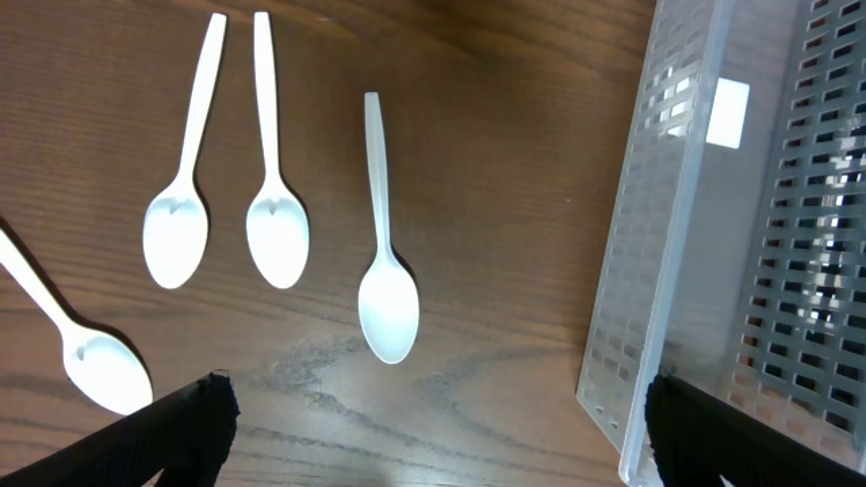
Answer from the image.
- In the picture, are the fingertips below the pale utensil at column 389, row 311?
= yes
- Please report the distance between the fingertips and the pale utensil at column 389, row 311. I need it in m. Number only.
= 0.19
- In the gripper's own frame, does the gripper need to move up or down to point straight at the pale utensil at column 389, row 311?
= down
